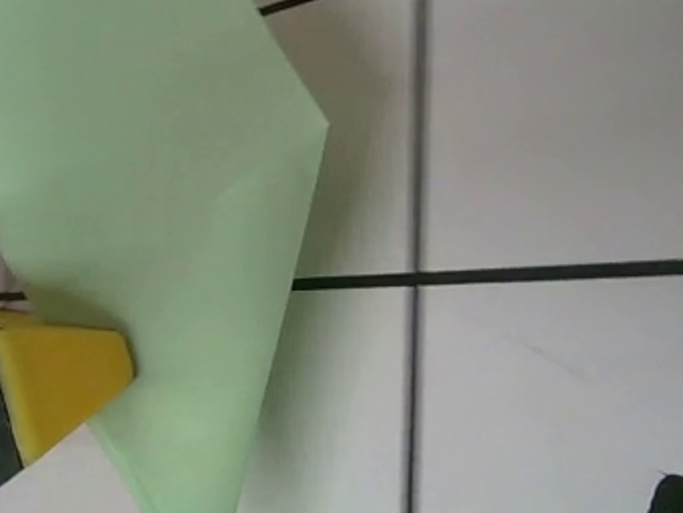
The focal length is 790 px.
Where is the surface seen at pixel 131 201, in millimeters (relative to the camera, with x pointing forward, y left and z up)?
(212, 58, 15)

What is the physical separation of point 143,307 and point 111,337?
0.039 feet

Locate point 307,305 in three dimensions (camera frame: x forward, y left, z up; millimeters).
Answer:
(249, 11, -15)

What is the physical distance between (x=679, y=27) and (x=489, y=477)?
4.83 inches

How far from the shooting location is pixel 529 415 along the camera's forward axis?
8.13 inches

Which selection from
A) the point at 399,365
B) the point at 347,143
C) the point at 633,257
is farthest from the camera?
the point at 347,143

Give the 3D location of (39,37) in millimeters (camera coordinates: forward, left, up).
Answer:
(204, 81, 59)

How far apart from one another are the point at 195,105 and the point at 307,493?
4.66 inches

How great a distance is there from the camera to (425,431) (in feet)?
0.72

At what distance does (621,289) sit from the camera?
20.0 centimetres

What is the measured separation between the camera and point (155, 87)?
0.21m

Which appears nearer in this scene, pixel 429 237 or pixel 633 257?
pixel 633 257

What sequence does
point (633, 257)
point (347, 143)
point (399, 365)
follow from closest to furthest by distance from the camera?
point (633, 257) → point (399, 365) → point (347, 143)

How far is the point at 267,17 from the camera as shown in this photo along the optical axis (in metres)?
0.28

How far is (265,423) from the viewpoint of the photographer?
250mm

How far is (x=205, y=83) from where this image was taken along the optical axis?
8.43 inches

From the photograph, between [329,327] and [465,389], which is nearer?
[465,389]

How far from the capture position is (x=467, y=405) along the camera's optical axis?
216 mm

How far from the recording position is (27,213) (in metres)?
0.21

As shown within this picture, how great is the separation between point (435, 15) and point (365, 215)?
0.211ft

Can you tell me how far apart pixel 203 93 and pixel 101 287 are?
6.0 cm
